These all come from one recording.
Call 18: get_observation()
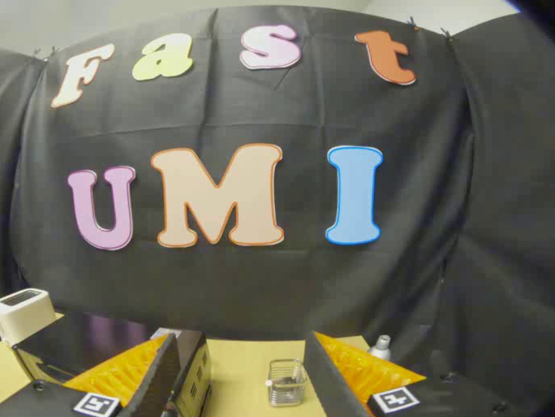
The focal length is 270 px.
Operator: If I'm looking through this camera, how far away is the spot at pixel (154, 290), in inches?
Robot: 28.3 inches
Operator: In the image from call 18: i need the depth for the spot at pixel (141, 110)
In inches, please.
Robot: 27.0 inches
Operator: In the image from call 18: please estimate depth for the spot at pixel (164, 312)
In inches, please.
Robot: 28.4 inches
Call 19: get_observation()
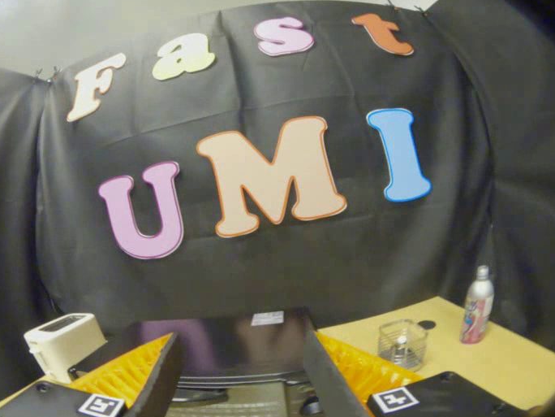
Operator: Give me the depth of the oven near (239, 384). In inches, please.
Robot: 8.1 inches
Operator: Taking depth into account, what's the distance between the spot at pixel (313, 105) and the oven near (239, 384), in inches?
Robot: 28.9 inches
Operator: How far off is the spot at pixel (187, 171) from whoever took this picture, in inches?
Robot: 27.5 inches
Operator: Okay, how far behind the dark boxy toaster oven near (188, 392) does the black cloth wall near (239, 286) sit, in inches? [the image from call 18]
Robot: 16.0 inches
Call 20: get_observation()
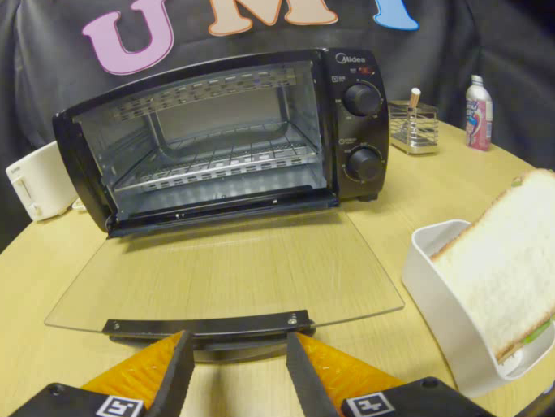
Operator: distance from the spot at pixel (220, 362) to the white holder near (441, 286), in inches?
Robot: 6.1 inches
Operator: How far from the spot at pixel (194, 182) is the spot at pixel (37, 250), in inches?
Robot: 13.5 inches
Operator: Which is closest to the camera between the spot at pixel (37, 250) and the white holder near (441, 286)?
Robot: the white holder near (441, 286)
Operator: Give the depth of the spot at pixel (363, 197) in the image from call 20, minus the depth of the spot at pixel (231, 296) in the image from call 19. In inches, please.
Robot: -15.0 inches
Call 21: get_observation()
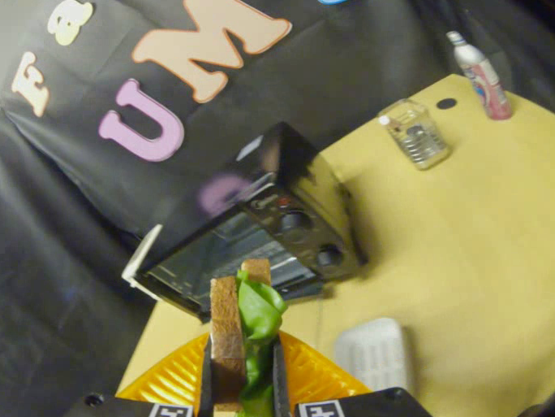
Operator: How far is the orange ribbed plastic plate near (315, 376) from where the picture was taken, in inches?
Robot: 3.5 inches
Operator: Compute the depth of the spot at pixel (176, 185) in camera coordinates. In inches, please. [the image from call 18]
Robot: 27.3 inches
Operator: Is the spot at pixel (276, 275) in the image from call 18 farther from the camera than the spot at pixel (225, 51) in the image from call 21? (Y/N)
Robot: Y
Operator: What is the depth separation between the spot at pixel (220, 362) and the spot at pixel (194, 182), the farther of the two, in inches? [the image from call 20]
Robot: 7.8 inches
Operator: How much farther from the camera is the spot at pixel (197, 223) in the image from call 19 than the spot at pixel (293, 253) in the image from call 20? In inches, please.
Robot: 17.6 inches
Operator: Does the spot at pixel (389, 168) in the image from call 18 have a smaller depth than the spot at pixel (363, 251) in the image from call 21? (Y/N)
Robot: N
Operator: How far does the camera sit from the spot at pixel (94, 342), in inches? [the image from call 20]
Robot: 6.1 inches
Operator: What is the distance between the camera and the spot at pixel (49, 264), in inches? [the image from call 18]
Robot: 27.8 inches
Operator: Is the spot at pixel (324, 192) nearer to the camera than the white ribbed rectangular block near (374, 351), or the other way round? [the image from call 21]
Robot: the white ribbed rectangular block near (374, 351)
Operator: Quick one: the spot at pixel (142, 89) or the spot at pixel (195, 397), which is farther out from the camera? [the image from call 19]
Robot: the spot at pixel (142, 89)
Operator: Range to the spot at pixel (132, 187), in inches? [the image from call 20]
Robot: 11.6 inches
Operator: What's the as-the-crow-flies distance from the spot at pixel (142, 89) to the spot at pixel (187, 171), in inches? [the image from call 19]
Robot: 15.4 inches
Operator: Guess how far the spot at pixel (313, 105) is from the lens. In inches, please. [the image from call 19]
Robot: 27.4 inches
